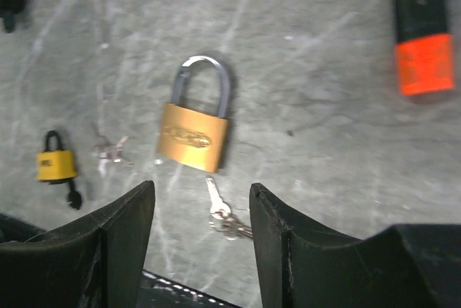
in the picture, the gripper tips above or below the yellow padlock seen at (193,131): below
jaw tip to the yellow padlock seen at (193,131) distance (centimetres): 11
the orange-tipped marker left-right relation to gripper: right
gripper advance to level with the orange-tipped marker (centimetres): 7
